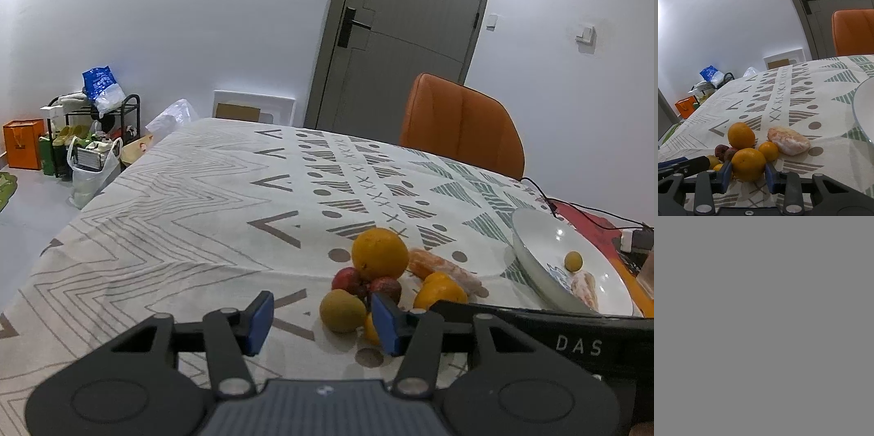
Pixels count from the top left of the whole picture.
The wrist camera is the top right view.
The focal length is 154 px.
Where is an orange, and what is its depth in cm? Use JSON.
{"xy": [748, 164], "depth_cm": 12.9}
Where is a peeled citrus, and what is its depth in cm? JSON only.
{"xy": [788, 143], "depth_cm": 17.6}
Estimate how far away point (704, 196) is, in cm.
6.5
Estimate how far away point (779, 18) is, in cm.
124.8
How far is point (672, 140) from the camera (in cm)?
35.3
